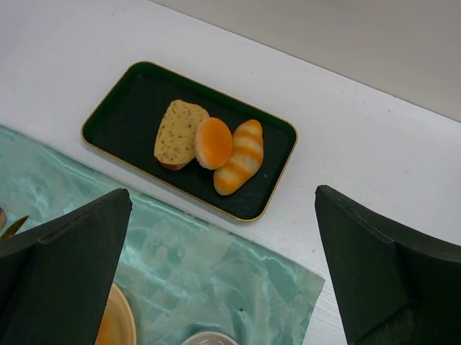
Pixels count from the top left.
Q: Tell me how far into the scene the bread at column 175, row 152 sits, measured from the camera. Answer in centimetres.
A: It's 48.4 centimetres away.
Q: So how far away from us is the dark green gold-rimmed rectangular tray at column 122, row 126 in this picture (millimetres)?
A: About 527 millimetres.
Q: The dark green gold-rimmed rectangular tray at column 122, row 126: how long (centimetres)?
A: Maybe 31.4 centimetres.
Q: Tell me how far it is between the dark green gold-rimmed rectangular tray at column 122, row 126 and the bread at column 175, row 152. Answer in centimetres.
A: Approximately 11.2 centimetres.
